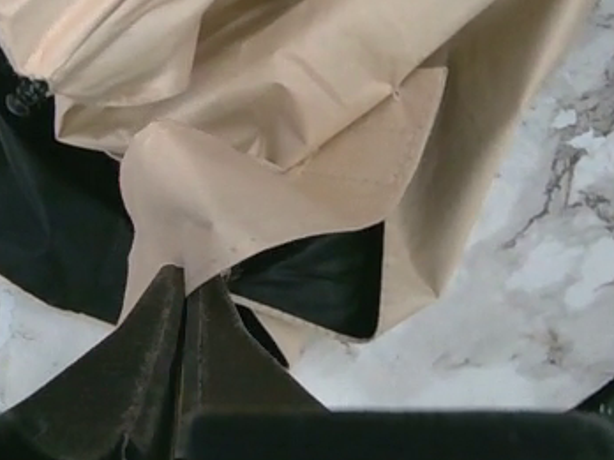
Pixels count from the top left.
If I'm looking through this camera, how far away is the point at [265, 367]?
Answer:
About 95 millimetres
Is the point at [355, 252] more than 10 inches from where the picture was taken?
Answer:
No
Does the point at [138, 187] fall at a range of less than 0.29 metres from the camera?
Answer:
Yes
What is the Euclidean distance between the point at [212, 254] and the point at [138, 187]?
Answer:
About 21 millimetres
